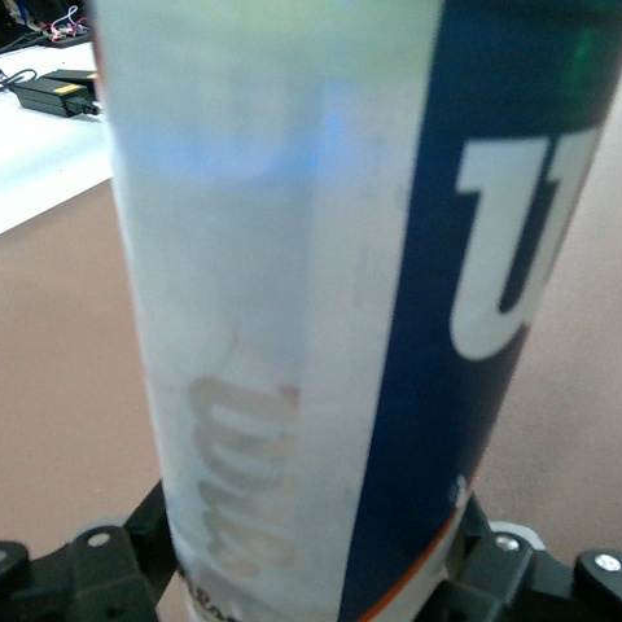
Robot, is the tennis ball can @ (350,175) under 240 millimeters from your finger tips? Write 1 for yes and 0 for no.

1

